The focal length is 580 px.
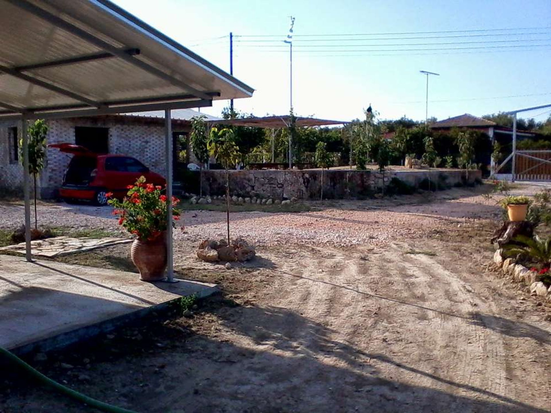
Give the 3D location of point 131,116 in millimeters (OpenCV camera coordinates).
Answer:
(-5318, -3314, 21438)

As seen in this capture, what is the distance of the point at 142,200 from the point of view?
6949 millimetres

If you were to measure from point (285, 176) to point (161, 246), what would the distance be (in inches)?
522

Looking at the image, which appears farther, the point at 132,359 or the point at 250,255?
the point at 250,255

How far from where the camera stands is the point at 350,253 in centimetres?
1000

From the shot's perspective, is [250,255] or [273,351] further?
[250,255]

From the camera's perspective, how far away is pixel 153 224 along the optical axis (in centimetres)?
693

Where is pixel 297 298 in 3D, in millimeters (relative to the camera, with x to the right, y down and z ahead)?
(265, 1101, 6902)

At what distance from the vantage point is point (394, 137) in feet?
113

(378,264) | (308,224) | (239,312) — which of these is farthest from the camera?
(308,224)

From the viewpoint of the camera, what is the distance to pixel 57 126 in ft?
65.4

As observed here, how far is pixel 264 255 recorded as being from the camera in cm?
961

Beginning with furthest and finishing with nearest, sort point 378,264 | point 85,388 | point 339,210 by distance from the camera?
point 339,210 > point 378,264 > point 85,388

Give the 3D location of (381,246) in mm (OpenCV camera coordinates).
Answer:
(1965, 742, 10750)

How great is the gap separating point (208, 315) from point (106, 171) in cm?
1265

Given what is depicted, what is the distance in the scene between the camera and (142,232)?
691 centimetres

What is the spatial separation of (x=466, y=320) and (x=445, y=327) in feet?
1.23

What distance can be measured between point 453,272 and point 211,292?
3784 millimetres

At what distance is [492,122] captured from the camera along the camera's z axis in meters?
44.2

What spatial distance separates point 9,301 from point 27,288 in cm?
60

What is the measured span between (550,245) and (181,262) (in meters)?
5.23

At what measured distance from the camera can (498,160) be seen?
114 feet

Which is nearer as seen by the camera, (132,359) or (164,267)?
(132,359)
